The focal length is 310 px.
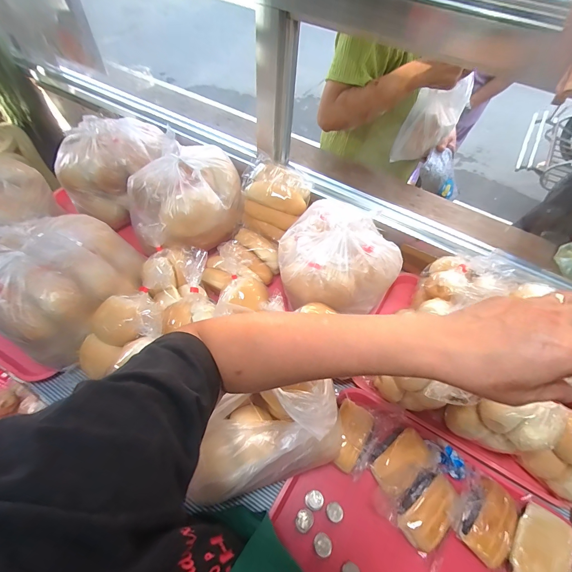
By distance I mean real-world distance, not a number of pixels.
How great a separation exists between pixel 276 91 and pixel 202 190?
0.245 meters

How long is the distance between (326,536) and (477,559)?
217 millimetres

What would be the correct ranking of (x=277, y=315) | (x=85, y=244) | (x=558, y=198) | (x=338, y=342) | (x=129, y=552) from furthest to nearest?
(x=558, y=198) → (x=85, y=244) → (x=277, y=315) → (x=338, y=342) → (x=129, y=552)

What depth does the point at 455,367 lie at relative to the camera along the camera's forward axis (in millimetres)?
225

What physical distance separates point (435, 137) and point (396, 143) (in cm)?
10.2

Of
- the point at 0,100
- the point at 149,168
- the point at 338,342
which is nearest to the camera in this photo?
the point at 338,342

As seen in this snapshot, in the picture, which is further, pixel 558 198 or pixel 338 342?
pixel 558 198

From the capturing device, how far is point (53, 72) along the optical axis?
1.123m

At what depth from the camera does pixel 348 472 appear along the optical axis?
494 mm

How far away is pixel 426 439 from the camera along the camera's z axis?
1.686ft

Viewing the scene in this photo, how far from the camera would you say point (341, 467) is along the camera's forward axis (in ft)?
1.618

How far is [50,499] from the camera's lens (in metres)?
0.132

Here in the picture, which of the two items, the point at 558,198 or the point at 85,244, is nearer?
the point at 85,244

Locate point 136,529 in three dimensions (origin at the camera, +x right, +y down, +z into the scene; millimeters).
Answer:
(-79, 129, 164)

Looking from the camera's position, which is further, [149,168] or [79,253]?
[149,168]

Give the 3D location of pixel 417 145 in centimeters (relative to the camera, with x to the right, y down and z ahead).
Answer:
(37.1, -39.5, 87.0)

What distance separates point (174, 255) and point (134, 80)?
1104mm

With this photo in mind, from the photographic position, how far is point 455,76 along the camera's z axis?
0.719 m

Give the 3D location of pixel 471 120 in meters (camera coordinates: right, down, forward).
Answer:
(0.882, -0.783, 1.468)

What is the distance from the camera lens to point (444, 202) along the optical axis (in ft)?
2.696

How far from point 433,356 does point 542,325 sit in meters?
0.073

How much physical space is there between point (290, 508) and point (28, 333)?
0.483m

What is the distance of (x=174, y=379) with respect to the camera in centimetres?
22.2
